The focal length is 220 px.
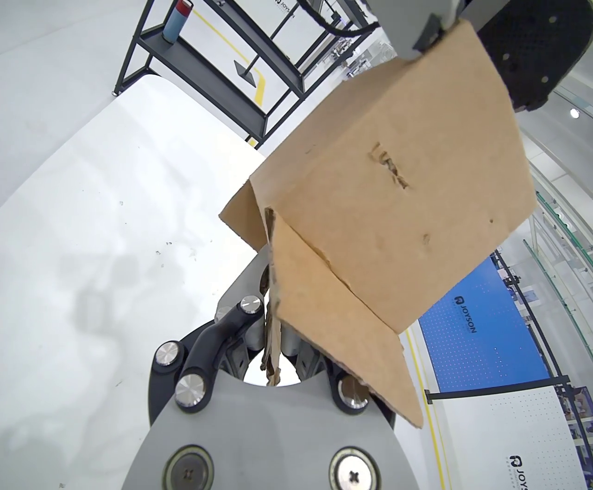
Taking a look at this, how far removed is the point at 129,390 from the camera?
21.3 cm

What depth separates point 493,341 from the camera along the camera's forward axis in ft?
6.32

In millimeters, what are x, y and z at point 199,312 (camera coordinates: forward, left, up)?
(294, 107, -86)

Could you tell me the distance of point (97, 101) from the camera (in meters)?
1.09

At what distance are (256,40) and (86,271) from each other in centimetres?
113.6

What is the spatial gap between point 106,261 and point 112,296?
0.04 metres

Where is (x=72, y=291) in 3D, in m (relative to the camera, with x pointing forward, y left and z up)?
(0.215, 0.202, -0.043)

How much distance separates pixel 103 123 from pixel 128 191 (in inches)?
4.64

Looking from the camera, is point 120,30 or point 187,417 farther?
point 120,30

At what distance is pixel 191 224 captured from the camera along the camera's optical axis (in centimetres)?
34.1

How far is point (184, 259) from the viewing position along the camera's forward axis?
0.31m

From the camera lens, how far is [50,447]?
0.525 ft

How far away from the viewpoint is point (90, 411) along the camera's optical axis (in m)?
0.19

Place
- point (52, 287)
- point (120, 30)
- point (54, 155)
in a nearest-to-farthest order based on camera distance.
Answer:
1. point (52, 287)
2. point (54, 155)
3. point (120, 30)

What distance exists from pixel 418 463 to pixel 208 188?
2.43 metres

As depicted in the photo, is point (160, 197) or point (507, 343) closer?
point (160, 197)

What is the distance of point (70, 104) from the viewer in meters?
0.99

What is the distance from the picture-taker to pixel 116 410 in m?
0.20

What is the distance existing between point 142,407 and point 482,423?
2.83 metres

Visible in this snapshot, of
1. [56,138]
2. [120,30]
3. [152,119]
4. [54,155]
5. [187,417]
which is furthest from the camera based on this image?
[120,30]

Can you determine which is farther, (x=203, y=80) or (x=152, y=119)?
(x=203, y=80)

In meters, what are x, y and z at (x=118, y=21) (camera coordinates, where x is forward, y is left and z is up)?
(1.437, 1.144, 1.600)

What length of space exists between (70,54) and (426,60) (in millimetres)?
1829
